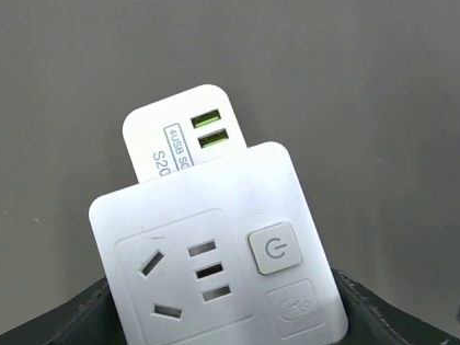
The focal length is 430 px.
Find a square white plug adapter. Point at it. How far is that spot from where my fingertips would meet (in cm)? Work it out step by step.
Where the fingertips would meet: at (228, 281), depth ≈ 14.9 cm
Square white plug adapter: at (223, 288), depth ≈ 11.7 cm
Ahead = object depth − fingertip depth = 11.7 − 14.9 = -3.2 cm
Right of the fingertips ≈ -0.1 cm
Down from the fingertips ≈ -0.2 cm
Total distance = √(ahead² + right² + down²) = √((-3.2)² + (-0.1)² + (-0.2)²) = 3.2 cm
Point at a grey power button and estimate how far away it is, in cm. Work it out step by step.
Location: (275, 246)
Edge pixels: (253, 255), (297, 241)
Size in the image = √((297 − 253)² + (255 − 241)²) = 46 px
True size ≈ 1.3 cm
Distance from the camera = focal length × true size ÷ size in the image = 430 × 1.3 ÷ 46 = 12.2 cm
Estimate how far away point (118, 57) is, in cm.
22.9
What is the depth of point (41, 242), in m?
0.204
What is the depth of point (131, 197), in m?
0.119
